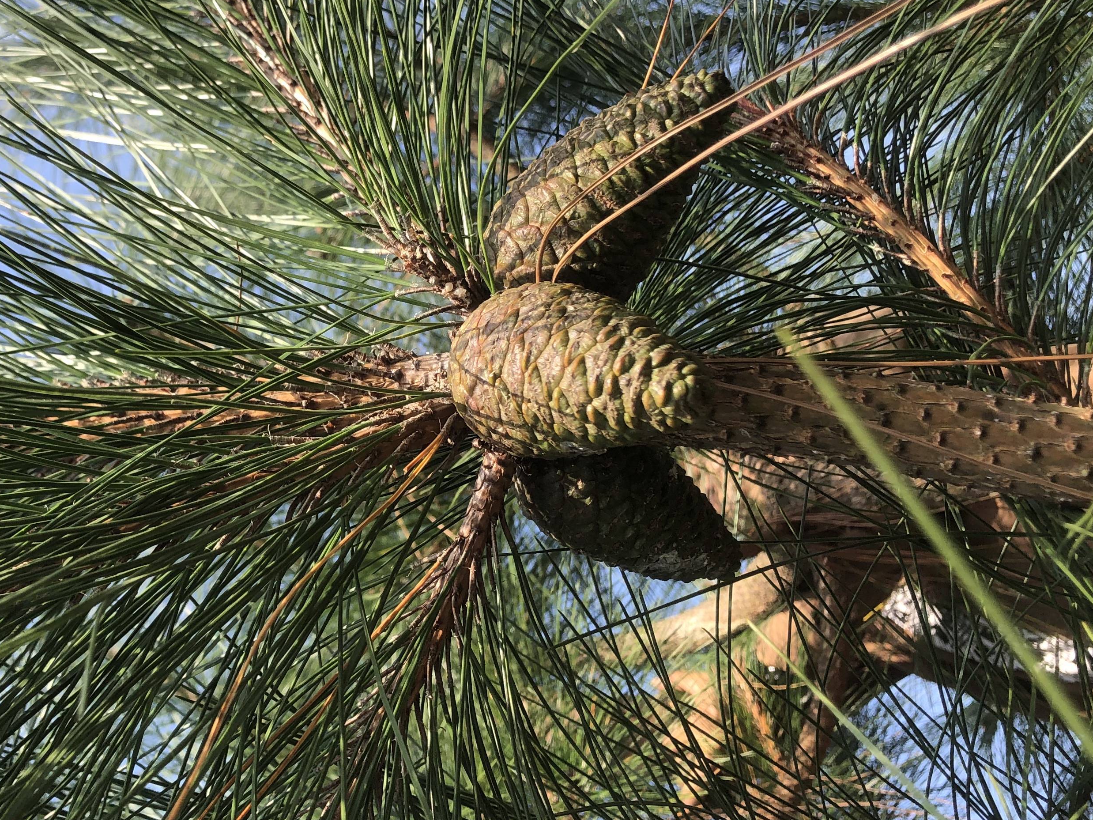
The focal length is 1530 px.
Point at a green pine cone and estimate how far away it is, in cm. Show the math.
Position in the image: (567, 373)
Edge pixels: (449, 359), (702, 391)
Apparent span = √((702 - 449)² + (391 - 359)²) = 255 px
Real span ≈ 8.5 cm
Distance = focal length × real span / apparent span = 1530 × 8.5 / 255 = 51.0 cm
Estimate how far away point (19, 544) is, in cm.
48.3
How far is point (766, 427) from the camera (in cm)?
50.8
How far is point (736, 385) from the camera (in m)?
0.509
